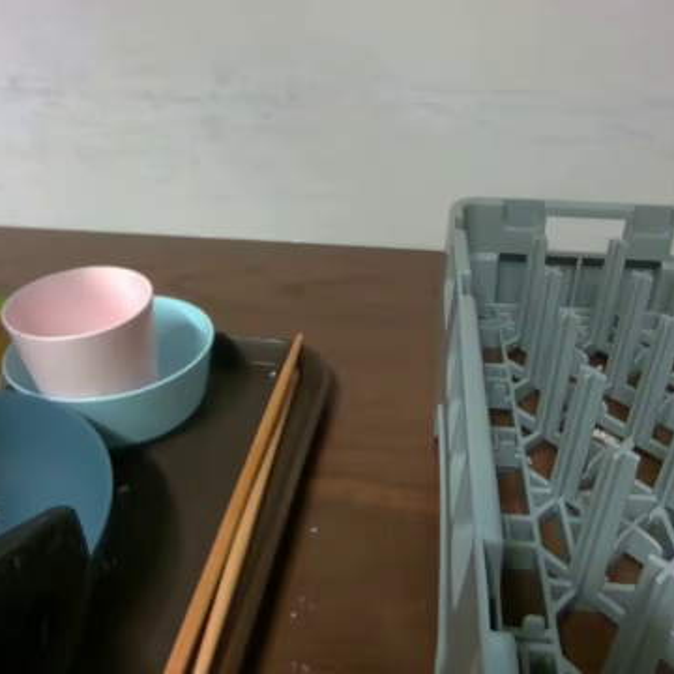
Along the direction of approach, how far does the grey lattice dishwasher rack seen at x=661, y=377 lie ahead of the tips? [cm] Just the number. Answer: 22.0
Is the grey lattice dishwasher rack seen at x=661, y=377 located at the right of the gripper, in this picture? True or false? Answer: true
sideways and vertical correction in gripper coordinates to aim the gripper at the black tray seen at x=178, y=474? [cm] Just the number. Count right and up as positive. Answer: (-11.0, -14.0)
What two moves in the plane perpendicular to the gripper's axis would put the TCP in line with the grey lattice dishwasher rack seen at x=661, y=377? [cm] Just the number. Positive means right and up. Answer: (15.5, -8.8)
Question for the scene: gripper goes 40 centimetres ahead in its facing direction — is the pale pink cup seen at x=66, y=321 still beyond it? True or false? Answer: false
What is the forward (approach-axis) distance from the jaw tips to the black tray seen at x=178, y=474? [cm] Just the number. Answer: 20.2
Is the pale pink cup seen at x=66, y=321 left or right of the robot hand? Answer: left
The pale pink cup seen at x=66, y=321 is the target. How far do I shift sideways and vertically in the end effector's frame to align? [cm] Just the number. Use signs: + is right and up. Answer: (-17.7, -6.5)
